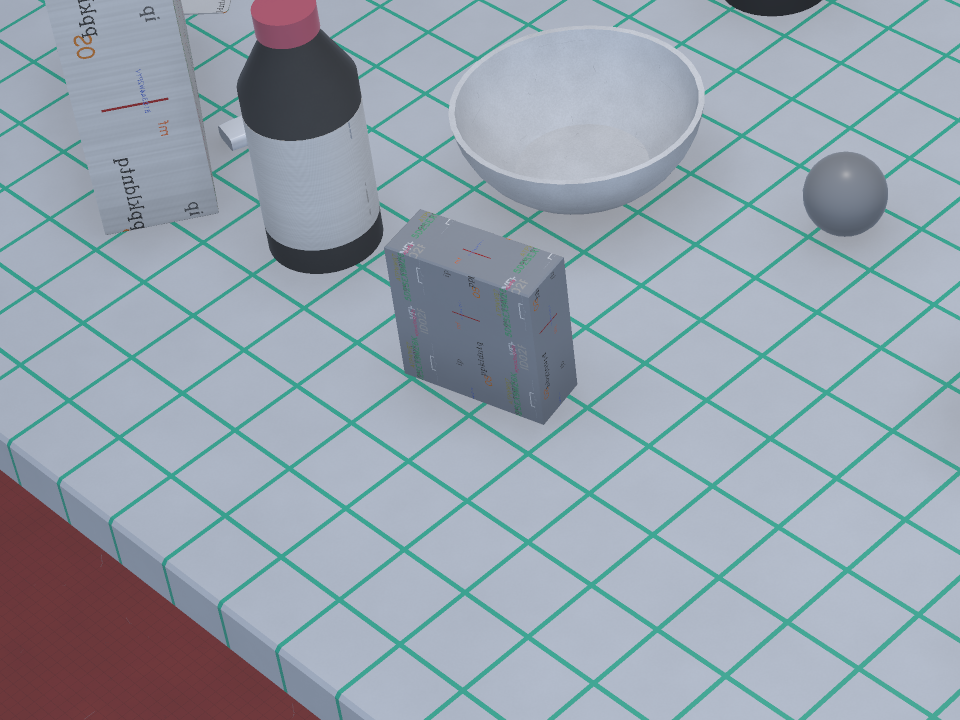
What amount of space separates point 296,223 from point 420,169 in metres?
0.10

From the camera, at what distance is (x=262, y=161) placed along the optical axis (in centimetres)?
124.7

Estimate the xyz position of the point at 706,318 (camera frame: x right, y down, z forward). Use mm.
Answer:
(104, -19, 1234)

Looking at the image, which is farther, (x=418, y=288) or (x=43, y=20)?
(x=43, y=20)

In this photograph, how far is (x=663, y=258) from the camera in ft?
4.16

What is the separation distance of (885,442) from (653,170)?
18.1 centimetres

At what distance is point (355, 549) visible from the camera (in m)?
1.15

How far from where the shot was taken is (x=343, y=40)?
1.42 meters

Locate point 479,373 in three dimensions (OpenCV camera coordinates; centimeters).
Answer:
(0.0, 0.6, 119.5)

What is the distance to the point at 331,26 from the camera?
1431mm

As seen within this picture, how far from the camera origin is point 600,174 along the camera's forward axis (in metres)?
1.31

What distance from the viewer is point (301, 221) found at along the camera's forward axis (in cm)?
126.3

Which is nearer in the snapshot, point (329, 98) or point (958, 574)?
point (958, 574)

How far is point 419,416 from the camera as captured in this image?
120.6 cm

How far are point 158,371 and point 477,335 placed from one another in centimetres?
16.4

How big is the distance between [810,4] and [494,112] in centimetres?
19.1

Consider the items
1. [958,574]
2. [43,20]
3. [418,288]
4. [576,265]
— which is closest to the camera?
[958,574]
